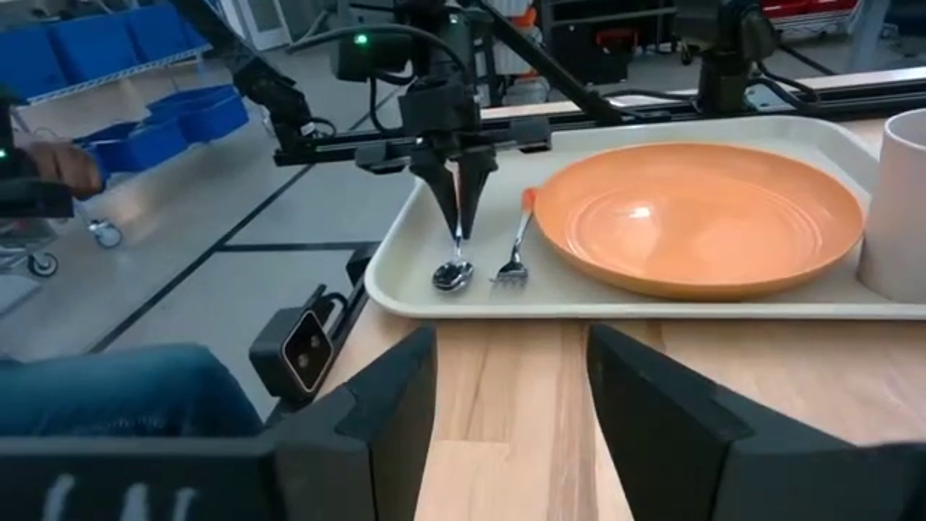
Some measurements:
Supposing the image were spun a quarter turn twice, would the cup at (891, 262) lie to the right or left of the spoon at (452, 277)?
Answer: left
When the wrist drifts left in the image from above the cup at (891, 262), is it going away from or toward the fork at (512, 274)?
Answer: toward
